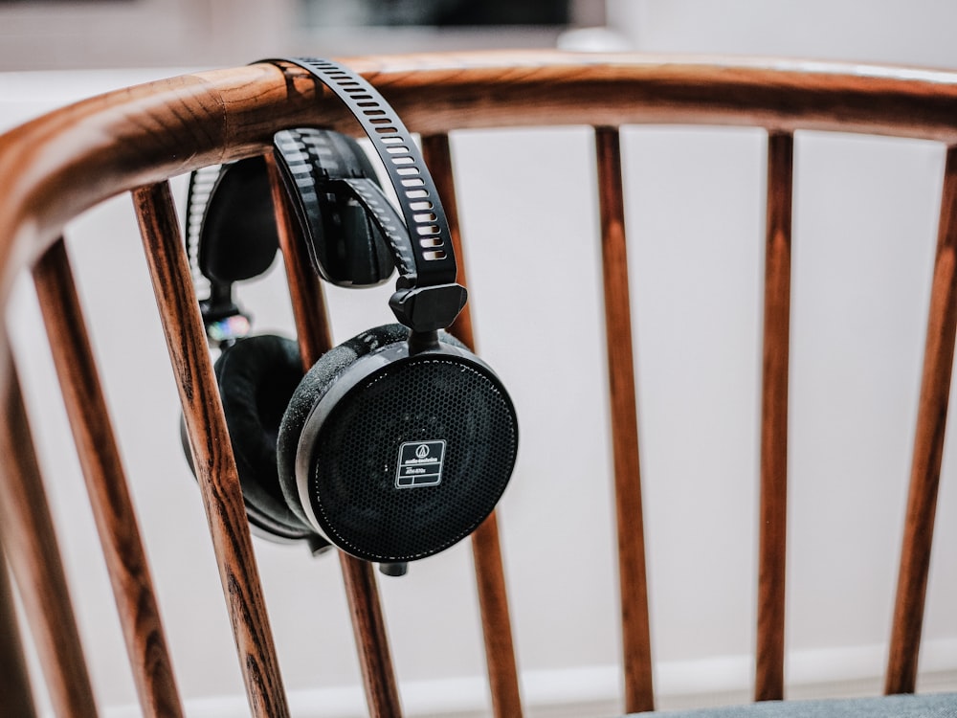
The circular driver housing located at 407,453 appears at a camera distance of 51.2 cm.
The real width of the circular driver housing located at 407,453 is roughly 9.4 cm.
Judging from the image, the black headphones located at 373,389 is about 21.6 cm long.
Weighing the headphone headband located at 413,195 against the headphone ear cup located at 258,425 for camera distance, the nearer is the headphone headband.
